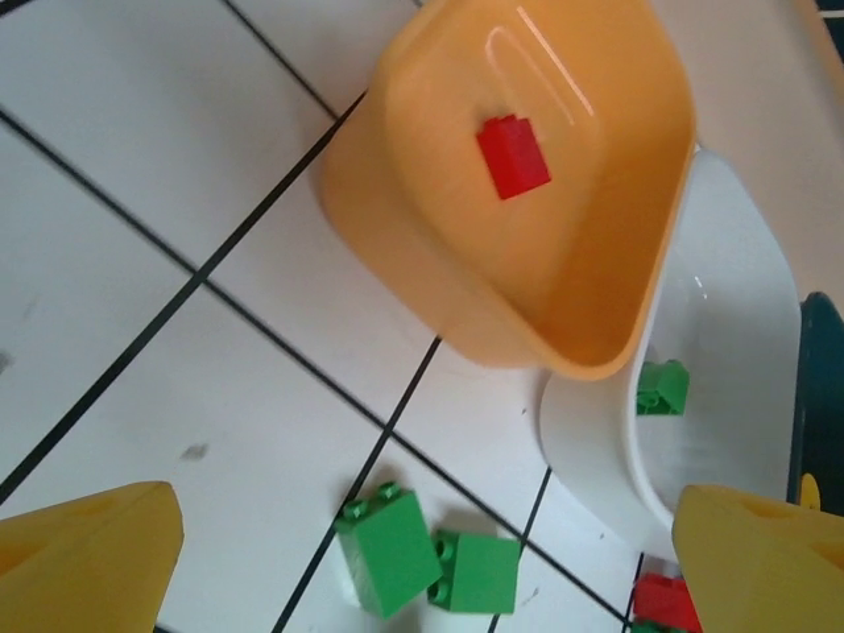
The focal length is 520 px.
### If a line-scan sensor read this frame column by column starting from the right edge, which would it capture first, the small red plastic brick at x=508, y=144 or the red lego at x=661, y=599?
the red lego

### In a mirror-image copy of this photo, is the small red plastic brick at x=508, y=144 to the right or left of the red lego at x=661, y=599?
right

